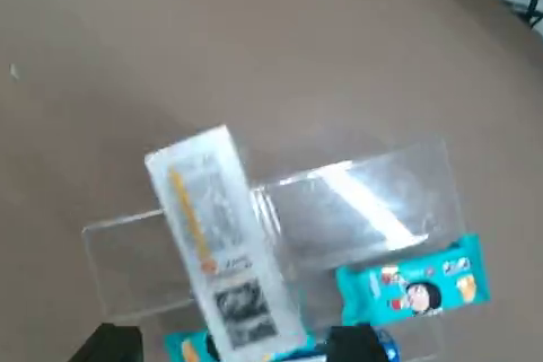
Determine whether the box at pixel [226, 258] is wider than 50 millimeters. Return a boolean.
false
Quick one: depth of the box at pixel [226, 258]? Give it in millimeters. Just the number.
177
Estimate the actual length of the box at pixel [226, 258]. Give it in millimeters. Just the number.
95
